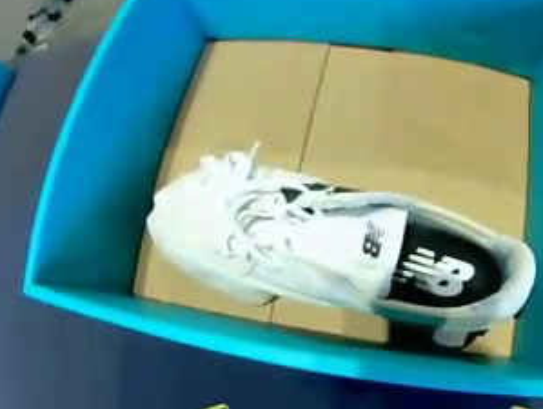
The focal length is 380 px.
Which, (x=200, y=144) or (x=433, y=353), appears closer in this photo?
(x=433, y=353)

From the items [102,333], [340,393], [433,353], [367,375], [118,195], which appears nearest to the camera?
[367,375]

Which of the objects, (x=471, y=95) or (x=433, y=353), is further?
(x=471, y=95)

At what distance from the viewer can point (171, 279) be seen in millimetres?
345

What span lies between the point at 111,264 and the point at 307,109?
22.9 centimetres

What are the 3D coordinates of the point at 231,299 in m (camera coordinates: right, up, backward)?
(-0.036, -0.080, -0.326)

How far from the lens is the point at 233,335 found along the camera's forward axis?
196 millimetres

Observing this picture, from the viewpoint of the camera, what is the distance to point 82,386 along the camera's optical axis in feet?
1.149

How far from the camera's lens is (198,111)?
0.389m

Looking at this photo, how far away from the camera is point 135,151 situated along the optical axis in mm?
342

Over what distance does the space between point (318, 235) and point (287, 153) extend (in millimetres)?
138

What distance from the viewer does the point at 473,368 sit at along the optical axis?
0.178 meters

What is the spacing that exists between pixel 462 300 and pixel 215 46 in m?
0.363

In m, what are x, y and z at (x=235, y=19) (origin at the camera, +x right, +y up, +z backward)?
(-0.048, 0.194, -0.371)

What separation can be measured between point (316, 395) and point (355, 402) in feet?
0.109

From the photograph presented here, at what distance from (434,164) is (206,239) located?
20.6 cm

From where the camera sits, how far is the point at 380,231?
215mm

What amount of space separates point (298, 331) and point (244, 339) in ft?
0.378

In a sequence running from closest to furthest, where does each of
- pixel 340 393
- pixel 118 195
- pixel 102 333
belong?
1. pixel 340 393
2. pixel 118 195
3. pixel 102 333

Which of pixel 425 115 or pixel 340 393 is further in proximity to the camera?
pixel 425 115

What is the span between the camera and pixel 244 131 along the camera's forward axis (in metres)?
0.370

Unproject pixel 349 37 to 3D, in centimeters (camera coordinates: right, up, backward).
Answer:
(6.9, 17.3, -36.1)

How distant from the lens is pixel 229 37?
0.403m
